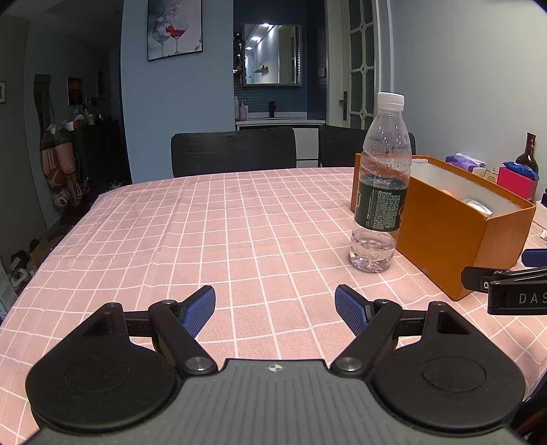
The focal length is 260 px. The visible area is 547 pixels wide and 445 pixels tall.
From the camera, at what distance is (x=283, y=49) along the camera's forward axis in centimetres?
216.7

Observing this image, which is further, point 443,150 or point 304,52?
point 304,52

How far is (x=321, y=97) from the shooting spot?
210.5 centimetres

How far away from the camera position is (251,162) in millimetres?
809

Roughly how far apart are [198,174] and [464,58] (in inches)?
44.63

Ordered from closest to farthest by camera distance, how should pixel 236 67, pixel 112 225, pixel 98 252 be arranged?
pixel 98 252, pixel 112 225, pixel 236 67

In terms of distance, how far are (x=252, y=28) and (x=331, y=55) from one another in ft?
2.939

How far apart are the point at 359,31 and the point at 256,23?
111.5cm

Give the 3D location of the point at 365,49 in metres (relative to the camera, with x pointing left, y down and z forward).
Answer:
(-0.645, -1.303, 1.440)

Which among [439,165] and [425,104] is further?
[425,104]

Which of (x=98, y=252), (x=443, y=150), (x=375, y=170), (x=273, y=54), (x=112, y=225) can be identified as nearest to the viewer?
(x=375, y=170)

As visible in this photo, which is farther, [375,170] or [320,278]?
[320,278]

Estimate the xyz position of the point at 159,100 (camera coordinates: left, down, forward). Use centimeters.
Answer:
(92.2, -100.7, 168.3)

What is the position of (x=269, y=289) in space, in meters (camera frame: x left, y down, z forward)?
(0.009, 0.072, 0.299)

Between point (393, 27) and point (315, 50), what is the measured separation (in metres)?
1.257

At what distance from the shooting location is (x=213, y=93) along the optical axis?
5.765 feet

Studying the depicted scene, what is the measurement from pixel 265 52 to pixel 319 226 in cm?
246.3

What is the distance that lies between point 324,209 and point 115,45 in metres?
4.476

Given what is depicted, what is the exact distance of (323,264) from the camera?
1.120 ft

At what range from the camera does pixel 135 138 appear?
5.828ft

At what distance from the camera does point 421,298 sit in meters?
0.268

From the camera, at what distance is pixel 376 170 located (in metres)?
0.267

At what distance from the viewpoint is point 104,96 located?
2.981 metres
